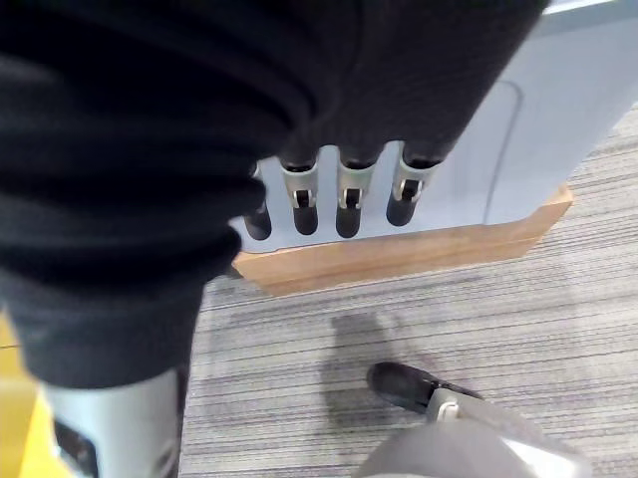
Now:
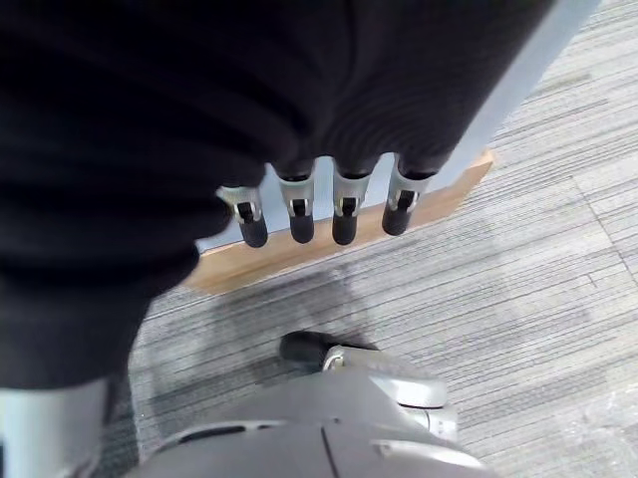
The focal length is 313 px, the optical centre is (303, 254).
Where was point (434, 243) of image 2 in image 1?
[500, 282]
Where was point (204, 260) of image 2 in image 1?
[272, 258]
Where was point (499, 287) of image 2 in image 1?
[572, 341]
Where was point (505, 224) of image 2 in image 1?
[586, 274]
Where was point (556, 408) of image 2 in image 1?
out of view
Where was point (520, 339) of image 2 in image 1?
[591, 402]
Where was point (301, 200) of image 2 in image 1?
moved
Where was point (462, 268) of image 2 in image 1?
[529, 313]
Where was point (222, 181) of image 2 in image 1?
on the gripper
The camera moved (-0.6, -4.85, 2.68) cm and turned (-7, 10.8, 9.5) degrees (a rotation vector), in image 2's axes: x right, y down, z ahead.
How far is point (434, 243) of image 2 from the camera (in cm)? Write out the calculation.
Same point in image 1: (500, 282)
Lens distortion: small
With the camera's turn undone = (500, 282) rotated by (7, -10.8, -9.5) degrees = (425, 218)
Shift in y = 218 - 243 = -25 px
Pixels from centre = 218 - 254 = -36 px
Depth = (focal length * move down - pixels from centre * move ahead) / shift = (313 * (-4.85) - (-36) * 2.68) / (-25) = (-1518.05 - (-96.48)) / (-25) = -1421.57 / (-25) = 56.9 cm
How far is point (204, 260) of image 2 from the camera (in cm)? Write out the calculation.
Same point in image 1: (272, 258)
Lens distortion: small
With the camera's turn undone = (272, 258) rotated by (7, -10.8, -9.5) degrees = (208, 229)
Shift in y = 229 - 260 = -31 px
Pixels from centre = 229 - 254 = -25 px
Depth = (focal length * move down - pixels from centre * move ahead) / shift = (313 * (-4.85) - (-25) * 2.68) / (-31) = (-1518.05 - (-67)) / (-31) = -1451.05 / (-31) = 46.8 cm
